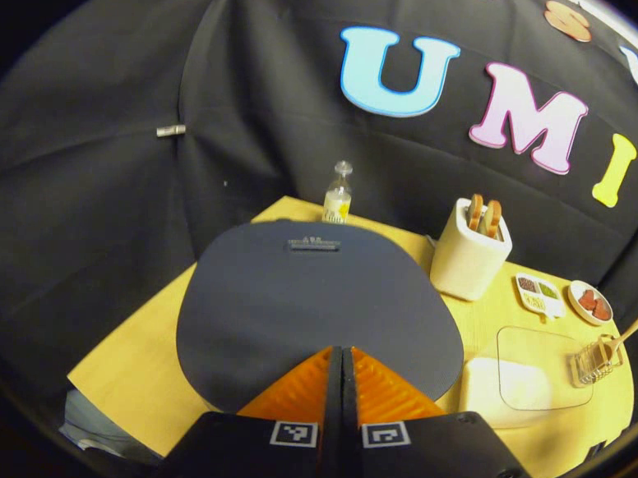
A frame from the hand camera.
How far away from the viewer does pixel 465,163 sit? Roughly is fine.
It's 62 cm away.
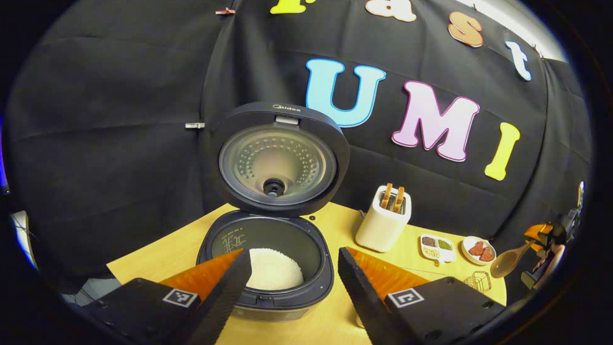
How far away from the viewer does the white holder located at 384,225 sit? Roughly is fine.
It's 51 cm away.
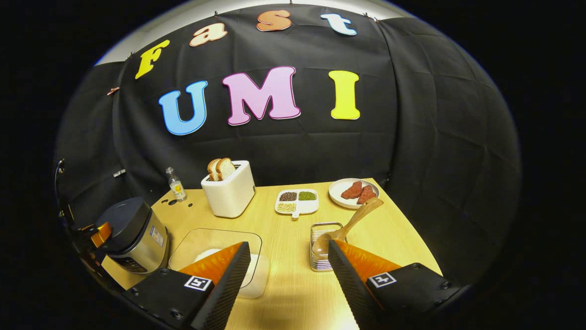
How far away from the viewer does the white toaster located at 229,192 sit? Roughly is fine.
It's 48 cm away.
